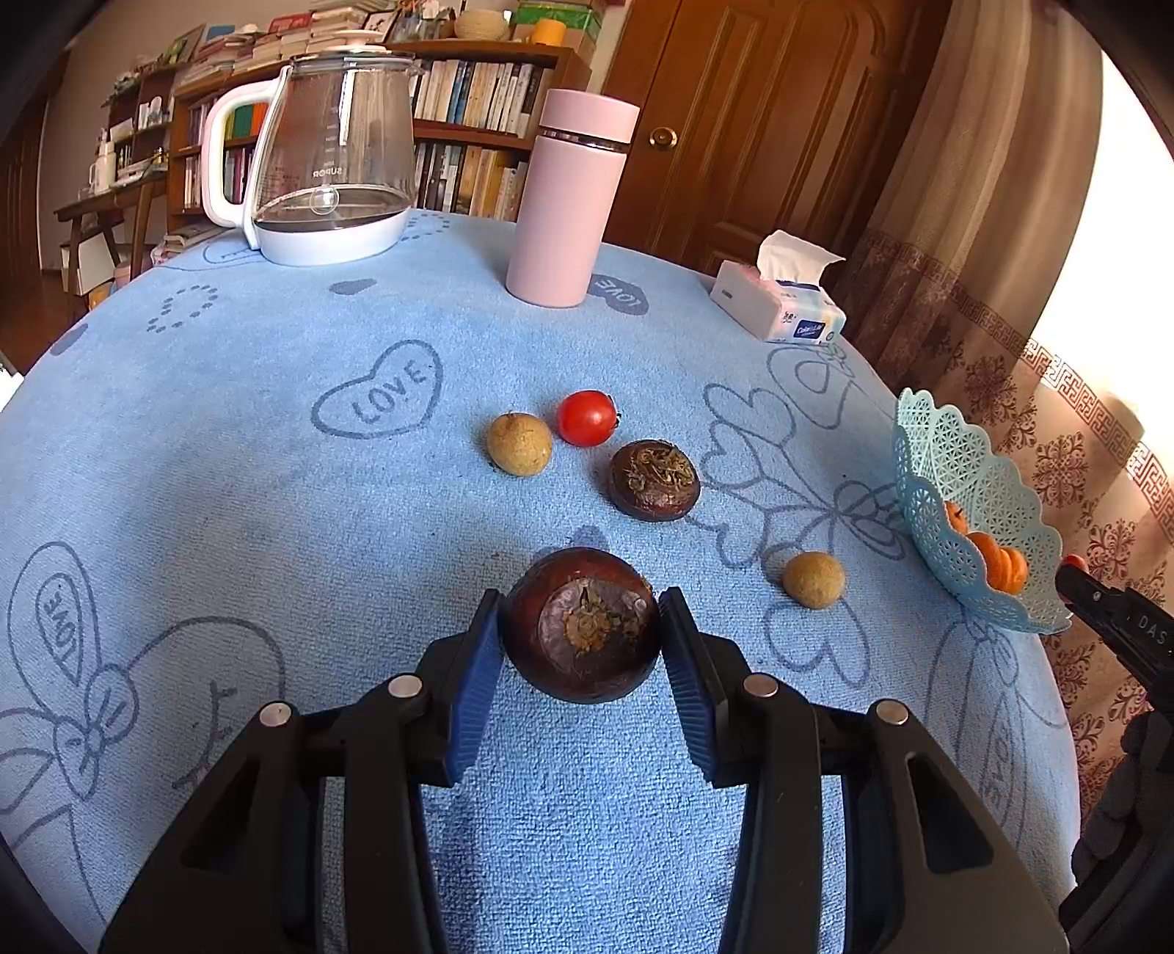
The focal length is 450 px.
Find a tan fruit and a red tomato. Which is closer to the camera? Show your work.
Tan fruit: at (519, 442), depth ≈ 17.5 cm
Red tomato: at (588, 419), depth ≈ 20.0 cm
Depths: 17.5 < 20.0
Answer: tan fruit
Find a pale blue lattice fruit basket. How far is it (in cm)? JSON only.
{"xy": [943, 455], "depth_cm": 29.0}
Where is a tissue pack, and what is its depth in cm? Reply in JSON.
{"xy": [772, 310], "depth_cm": 36.6}
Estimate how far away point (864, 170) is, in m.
0.841
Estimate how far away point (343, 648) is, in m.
0.117
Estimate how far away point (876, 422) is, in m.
0.338
